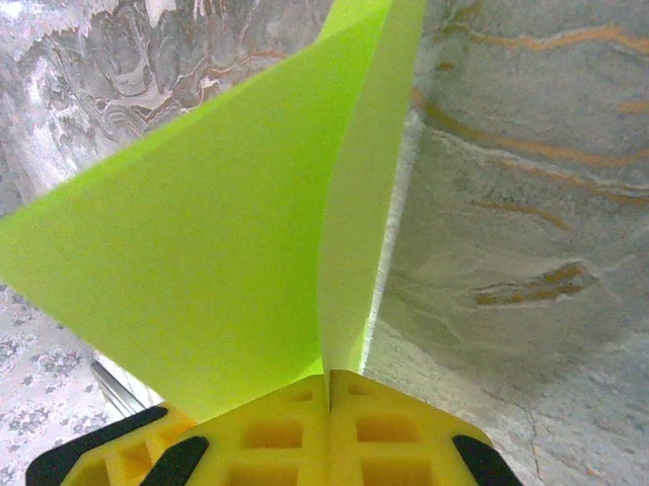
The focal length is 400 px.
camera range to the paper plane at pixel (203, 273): 76 mm.
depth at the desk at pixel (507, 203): 76 mm.
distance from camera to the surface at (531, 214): 74 mm.
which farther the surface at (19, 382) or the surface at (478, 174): The surface at (19, 382).
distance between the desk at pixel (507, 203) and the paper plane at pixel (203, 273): 60 mm.
